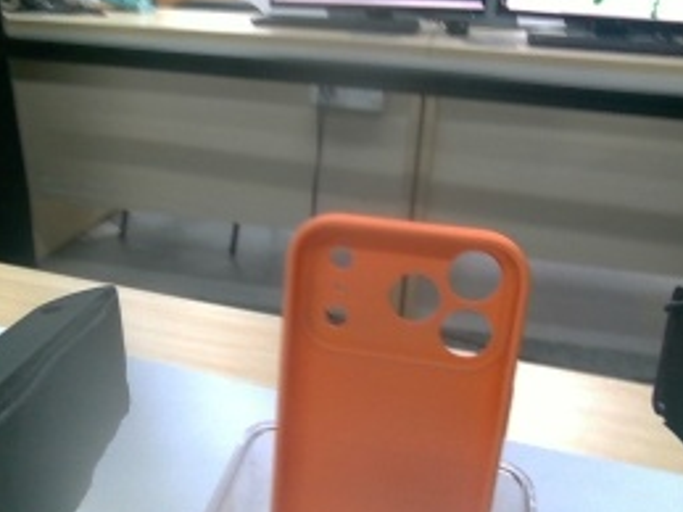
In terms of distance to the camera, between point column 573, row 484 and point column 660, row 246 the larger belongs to point column 660, row 246.
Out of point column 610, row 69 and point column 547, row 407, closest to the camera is point column 547, row 407.
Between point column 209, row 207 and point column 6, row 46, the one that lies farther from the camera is point column 209, row 207.
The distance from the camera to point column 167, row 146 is 149.0 cm.
